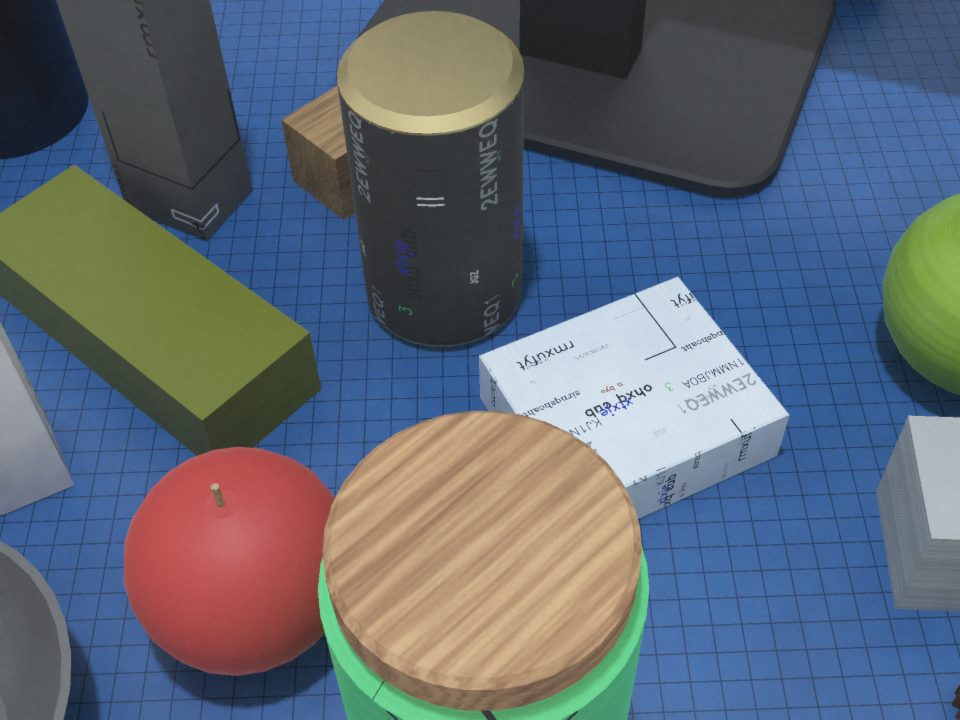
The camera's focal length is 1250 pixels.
farther one between pixel (182, 189) and the can @ (436, 173):
Pixel (182, 189)
camera-to-jar @ (483, 576) distance:
28.0 centimetres
pixel (563, 128) or the block @ (153, 315) farther away:
Pixel (563, 128)
